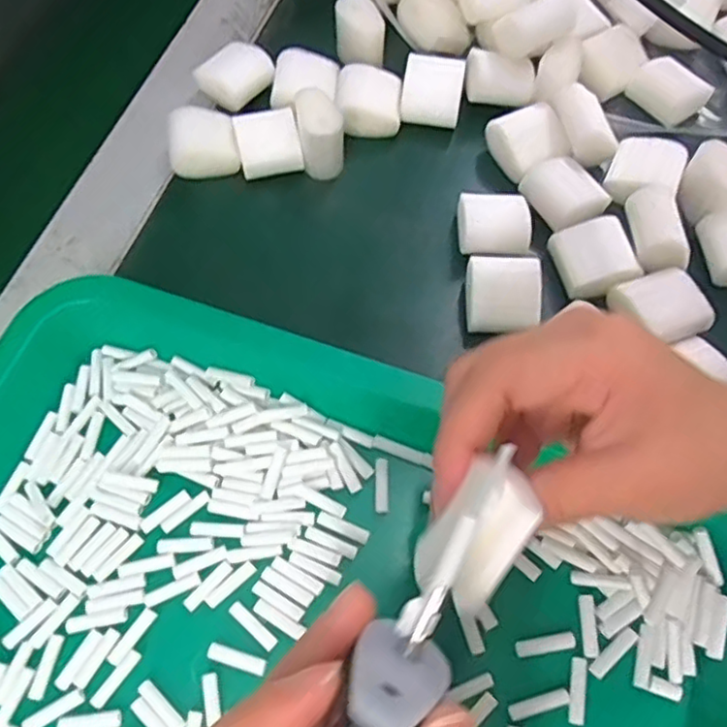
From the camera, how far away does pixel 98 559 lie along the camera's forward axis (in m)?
0.264

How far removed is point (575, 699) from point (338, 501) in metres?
0.115

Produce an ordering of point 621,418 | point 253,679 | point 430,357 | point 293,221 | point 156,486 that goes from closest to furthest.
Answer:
point 621,418, point 253,679, point 156,486, point 430,357, point 293,221

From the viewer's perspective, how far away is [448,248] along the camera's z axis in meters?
0.336

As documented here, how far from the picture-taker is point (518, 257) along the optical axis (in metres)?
0.316

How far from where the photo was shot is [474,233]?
331 mm

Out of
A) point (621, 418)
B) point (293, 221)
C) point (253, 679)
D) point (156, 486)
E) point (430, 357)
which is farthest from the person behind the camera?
point (293, 221)

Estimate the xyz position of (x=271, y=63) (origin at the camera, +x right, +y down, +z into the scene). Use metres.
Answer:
(-0.052, -0.171, 0.370)

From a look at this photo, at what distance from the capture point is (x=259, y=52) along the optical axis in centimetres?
37.1

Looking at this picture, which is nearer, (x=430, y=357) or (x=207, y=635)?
(x=207, y=635)

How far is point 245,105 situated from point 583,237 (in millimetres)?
200

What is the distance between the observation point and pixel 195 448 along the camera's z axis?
0.910ft

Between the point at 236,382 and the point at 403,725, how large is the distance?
18.2 centimetres

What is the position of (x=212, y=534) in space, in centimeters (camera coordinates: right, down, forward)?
(-6.2, 7.1, 26.8)

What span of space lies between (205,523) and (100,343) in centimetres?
10.1

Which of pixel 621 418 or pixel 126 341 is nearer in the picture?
pixel 621 418

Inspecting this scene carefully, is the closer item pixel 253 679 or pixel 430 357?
pixel 253 679

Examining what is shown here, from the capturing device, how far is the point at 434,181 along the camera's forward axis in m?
0.358

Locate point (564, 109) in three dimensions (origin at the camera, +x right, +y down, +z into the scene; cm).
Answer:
(10.9, -13.8, 35.3)

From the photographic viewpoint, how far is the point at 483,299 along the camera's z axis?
30.6 centimetres

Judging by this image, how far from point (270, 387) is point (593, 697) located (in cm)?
17.7

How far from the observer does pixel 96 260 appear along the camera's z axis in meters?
0.336
